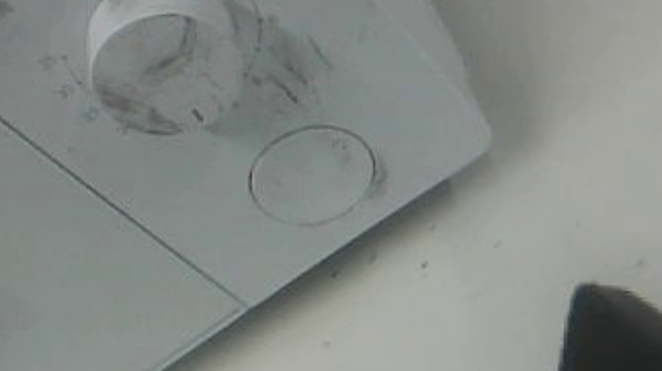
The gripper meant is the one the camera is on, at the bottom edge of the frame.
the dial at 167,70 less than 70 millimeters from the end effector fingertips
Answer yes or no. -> no
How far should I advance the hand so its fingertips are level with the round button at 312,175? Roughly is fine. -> 157 millimeters
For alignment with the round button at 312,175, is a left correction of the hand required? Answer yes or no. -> no
